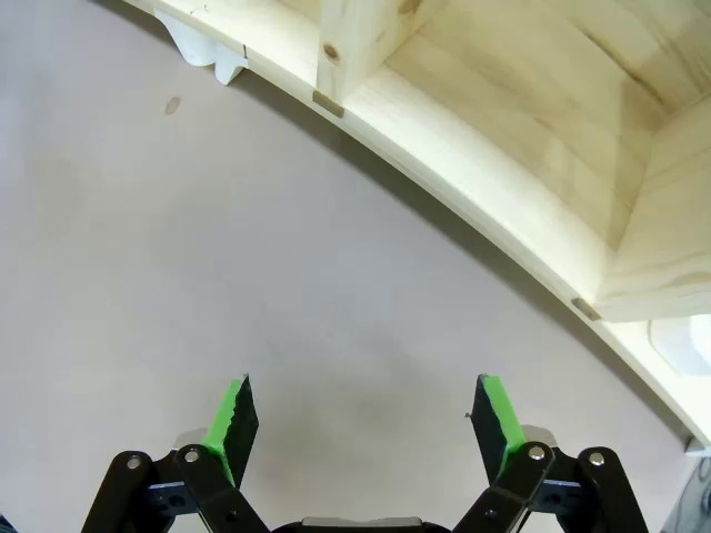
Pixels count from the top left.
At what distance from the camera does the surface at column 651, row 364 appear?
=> roughly 22.7 cm
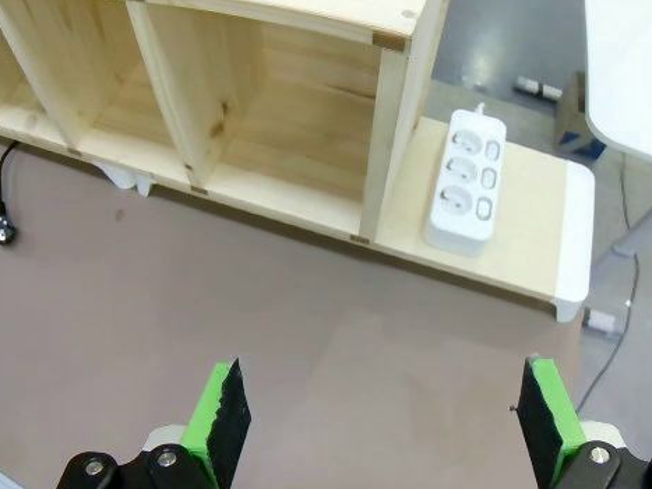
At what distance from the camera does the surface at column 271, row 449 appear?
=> roughly 49.2 cm
